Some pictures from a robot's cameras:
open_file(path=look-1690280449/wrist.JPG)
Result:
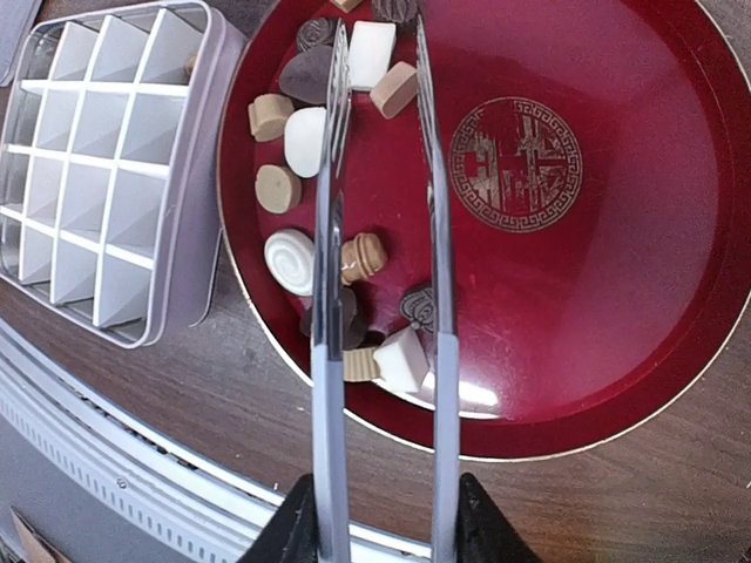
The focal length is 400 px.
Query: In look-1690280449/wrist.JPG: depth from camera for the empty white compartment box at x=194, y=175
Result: The empty white compartment box at x=194, y=175 has a depth from the camera of 17.7 centimetres.
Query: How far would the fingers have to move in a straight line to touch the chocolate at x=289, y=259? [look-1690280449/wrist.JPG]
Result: Measured at the fingertips, my distance to the chocolate at x=289, y=259 is 13.2 centimetres.
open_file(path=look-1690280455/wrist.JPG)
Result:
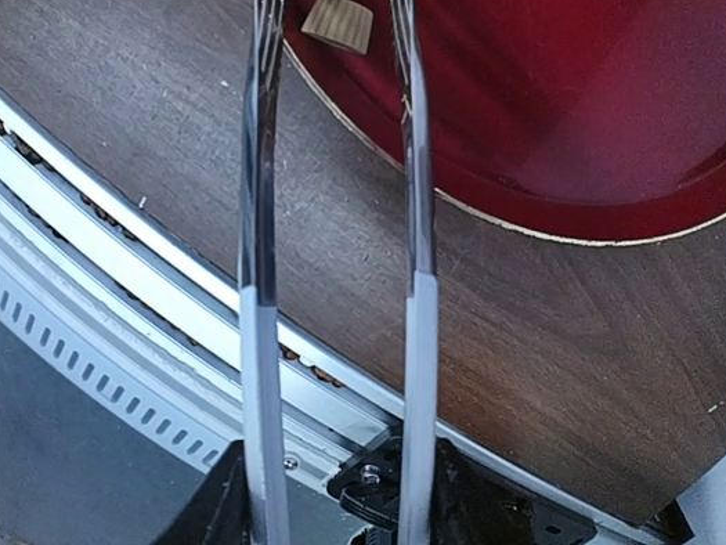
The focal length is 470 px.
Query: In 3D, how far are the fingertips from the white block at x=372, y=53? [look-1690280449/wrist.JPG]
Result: The Euclidean distance from the gripper fingertips to the white block at x=372, y=53 is 18.4 centimetres.
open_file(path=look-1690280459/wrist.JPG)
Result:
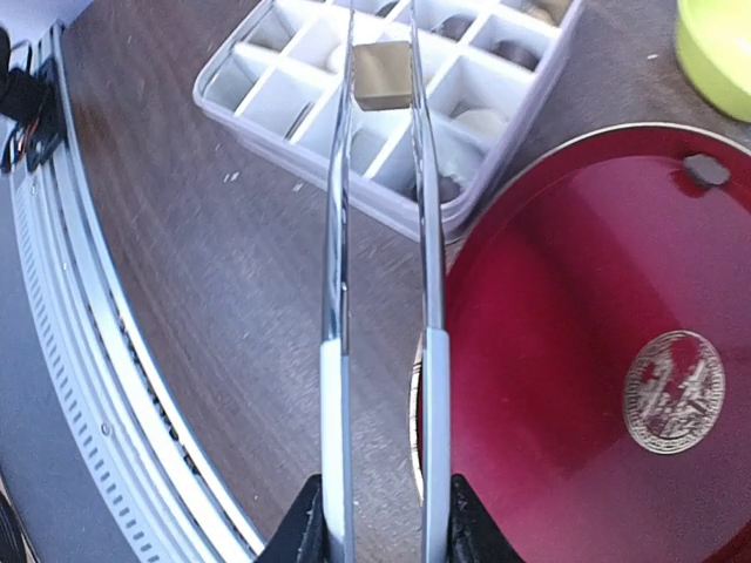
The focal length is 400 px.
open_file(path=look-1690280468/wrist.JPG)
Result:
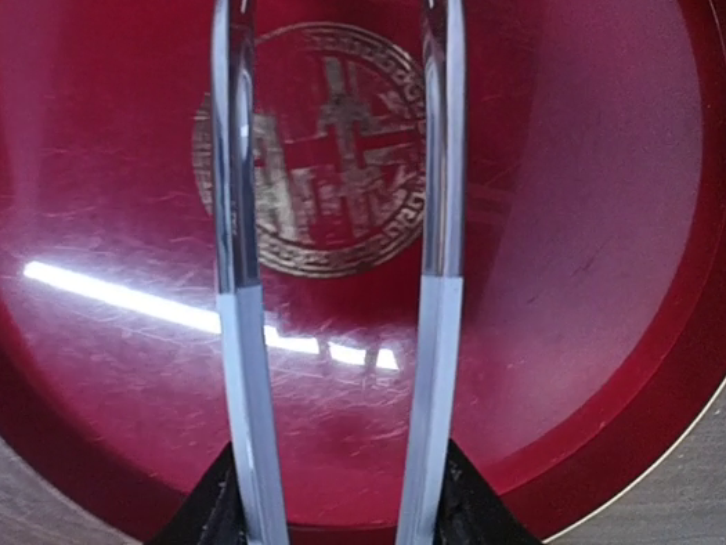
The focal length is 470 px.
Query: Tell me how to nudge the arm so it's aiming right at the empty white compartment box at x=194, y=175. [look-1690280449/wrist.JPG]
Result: Lining up the fingers on the empty white compartment box at x=194, y=175 means moving them 9.4 centimetres to the left and 6.2 centimetres up.
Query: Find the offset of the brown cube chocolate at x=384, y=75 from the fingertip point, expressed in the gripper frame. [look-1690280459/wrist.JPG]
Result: Expressed in the hand's own frame, the displacement to the brown cube chocolate at x=384, y=75 is 0.1 centimetres to the left, 10.0 centimetres up and 7.5 centimetres forward.
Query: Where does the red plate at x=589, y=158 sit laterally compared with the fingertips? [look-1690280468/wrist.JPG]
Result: With respect to the gripper tips, the lateral displacement of the red plate at x=589, y=158 is 7.3 centimetres to the right.
